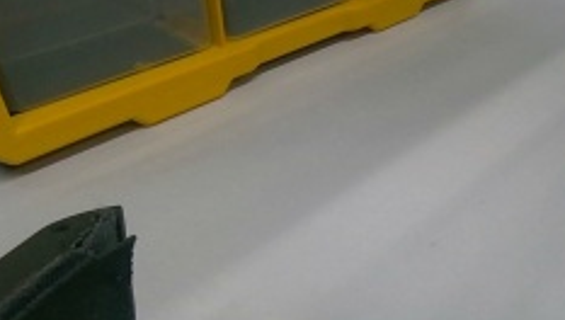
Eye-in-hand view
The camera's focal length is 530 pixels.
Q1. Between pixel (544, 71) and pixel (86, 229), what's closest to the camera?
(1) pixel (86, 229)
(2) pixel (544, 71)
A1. (1)

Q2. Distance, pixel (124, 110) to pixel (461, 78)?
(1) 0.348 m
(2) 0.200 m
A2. (2)

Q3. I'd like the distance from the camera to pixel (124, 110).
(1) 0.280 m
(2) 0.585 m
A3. (1)

